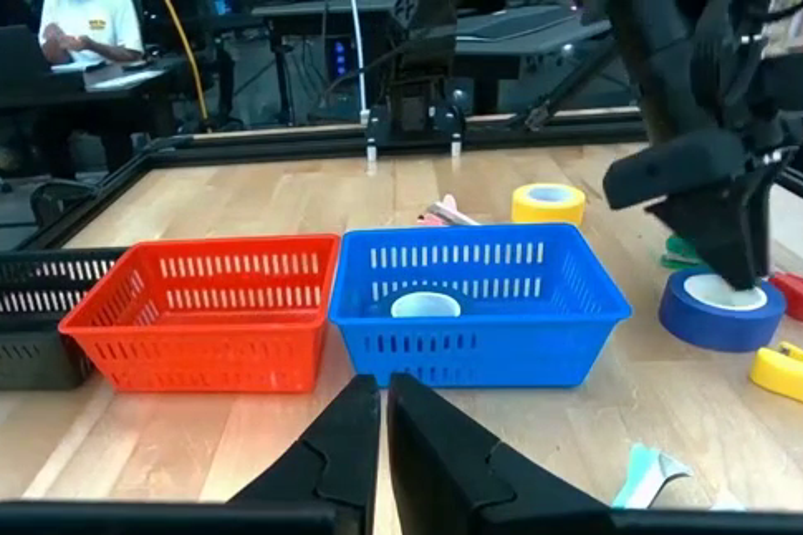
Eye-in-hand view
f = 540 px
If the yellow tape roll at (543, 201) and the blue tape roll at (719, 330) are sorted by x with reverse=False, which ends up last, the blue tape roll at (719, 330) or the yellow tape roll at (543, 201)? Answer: the blue tape roll
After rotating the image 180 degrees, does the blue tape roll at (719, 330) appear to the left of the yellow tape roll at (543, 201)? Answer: yes
